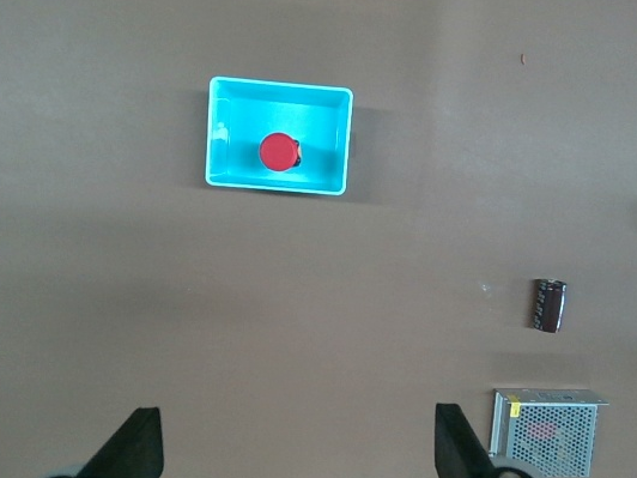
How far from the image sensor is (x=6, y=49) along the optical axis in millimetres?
523

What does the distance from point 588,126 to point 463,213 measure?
0.182m

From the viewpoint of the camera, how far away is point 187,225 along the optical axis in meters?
0.553

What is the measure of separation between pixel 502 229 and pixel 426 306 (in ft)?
0.431

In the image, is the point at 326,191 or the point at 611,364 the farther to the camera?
the point at 611,364

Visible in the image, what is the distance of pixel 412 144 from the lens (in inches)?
21.47

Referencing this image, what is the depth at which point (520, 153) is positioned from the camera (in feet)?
1.800

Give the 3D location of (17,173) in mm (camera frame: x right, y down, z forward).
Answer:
(-348, -76, 541)

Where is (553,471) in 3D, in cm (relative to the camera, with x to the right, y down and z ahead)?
(29.5, 29.1, 56.7)

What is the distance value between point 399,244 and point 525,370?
0.234 metres

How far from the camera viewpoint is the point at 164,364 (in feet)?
1.886

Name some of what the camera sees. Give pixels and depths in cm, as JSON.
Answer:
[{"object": "red button", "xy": [280, 150], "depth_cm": 46.4}, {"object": "cyan box", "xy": [333, 141], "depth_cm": 54.3}]

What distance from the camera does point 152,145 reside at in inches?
21.27

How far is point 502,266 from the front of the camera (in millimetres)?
567

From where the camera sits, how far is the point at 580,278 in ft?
1.870

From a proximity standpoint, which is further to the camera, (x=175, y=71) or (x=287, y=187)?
(x=175, y=71)

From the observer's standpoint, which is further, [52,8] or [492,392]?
[492,392]

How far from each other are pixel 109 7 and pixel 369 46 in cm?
29.3
